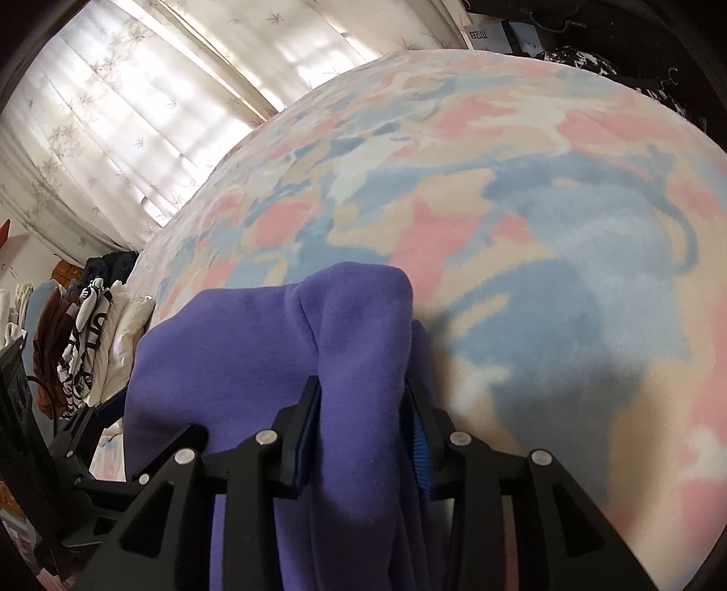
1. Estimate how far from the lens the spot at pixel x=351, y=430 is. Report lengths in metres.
Approx. 0.087 metres
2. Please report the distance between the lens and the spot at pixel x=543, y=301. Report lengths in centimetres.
Approx. 10.9 centimetres
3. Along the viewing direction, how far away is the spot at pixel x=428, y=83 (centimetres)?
Approx. 29.8 centimetres
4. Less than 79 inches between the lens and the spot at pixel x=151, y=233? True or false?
True
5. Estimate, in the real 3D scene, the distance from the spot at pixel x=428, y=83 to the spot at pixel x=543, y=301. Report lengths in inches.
Approx. 15.0 inches
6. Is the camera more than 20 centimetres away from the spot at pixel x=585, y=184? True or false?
False
